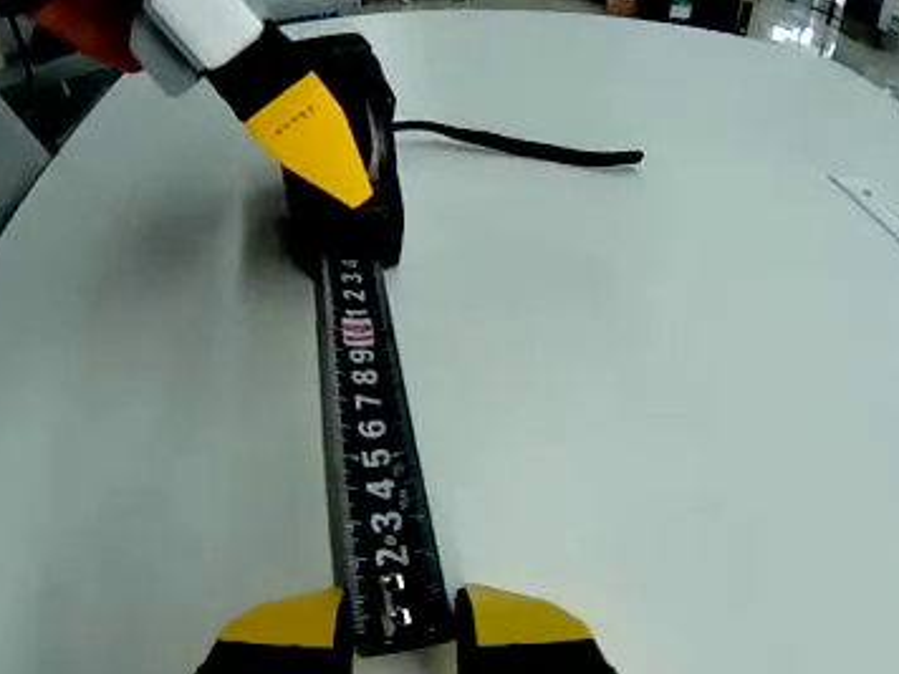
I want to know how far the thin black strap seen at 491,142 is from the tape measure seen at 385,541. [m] I'd say 0.239 metres.
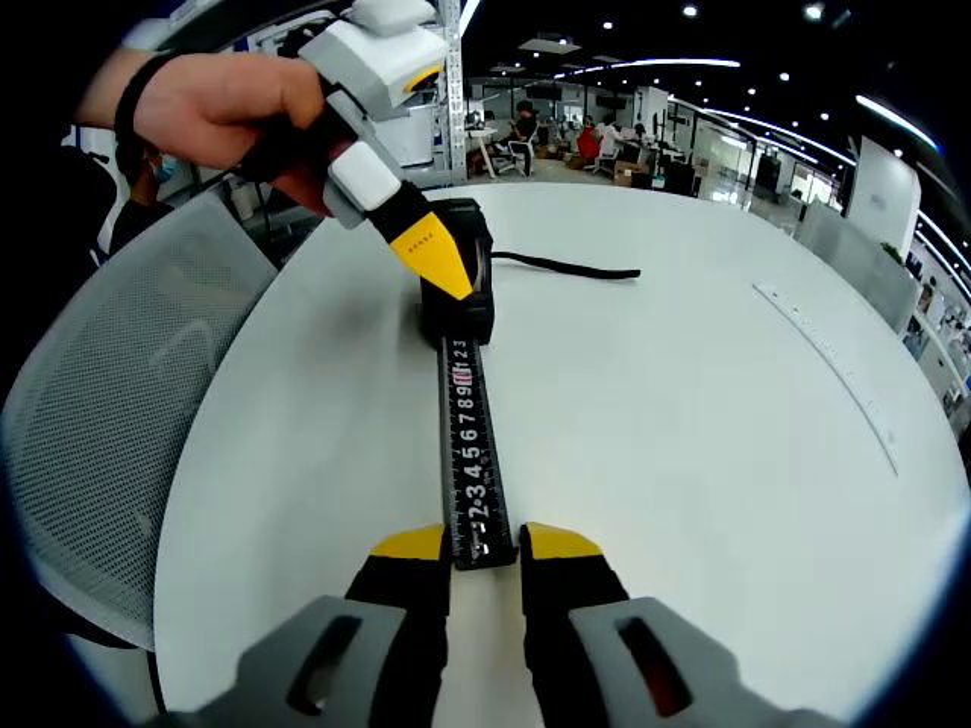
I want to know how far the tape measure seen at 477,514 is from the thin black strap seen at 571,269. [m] I'd say 0.237 metres.
